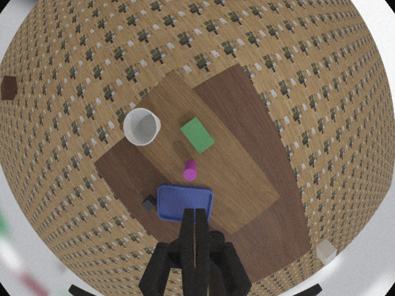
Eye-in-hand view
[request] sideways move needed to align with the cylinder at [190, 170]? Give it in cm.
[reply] Approximately 1.1cm left.
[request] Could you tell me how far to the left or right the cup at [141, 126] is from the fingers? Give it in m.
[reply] It's 0.158m left.
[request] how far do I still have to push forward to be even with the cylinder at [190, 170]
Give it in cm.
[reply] Estimated 23.2cm.
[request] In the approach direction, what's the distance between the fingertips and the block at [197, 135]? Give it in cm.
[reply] 28.6cm from the fingertips.
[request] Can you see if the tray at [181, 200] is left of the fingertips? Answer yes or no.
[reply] Yes
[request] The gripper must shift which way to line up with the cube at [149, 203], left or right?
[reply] Left, that's it.
